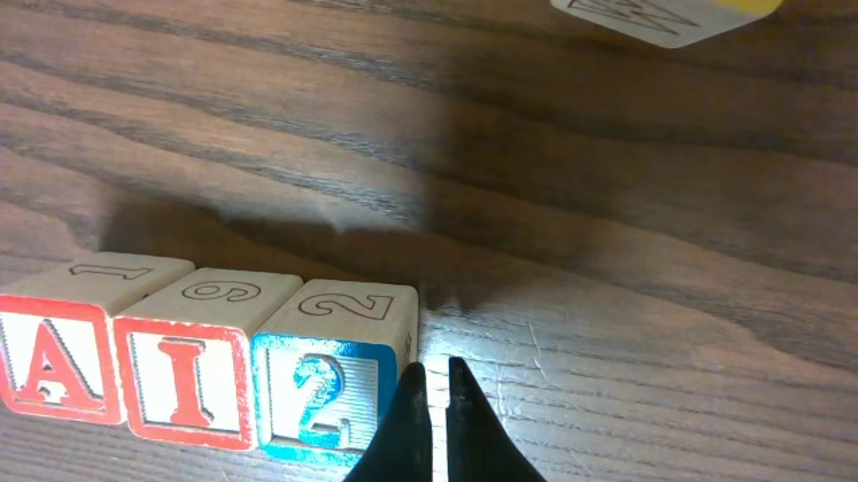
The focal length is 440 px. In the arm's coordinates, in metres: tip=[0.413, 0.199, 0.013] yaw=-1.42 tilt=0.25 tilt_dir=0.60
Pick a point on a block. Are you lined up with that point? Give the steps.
Block: at (185, 330)
Spot straight below the gripper: (433, 354)
Error right in the image: about -0.048 m
Error up in the image: about 0.017 m
Image right, in the arm's axes = (cos(yaw), sin(yaw)) = (cos(-1.42), sin(-1.42)) = (0.150, -0.989)
Image up, in the arm's axes = (-sin(yaw), cos(yaw)) = (0.989, 0.150)
Move = error right * image right + error up * image up = -0.048 * (0.150, -0.989) + 0.017 * (0.989, 0.150) = (0.010, 0.050) m
Target = tip + move = (0.413, 0.199) + (0.010, 0.050) = (0.423, 0.249) m
Length of the move = sqrt(0.010^2 + 0.050^2) = 0.051 m
Lined up (within 0.02 m)? 0.051 >= 0.02, so no
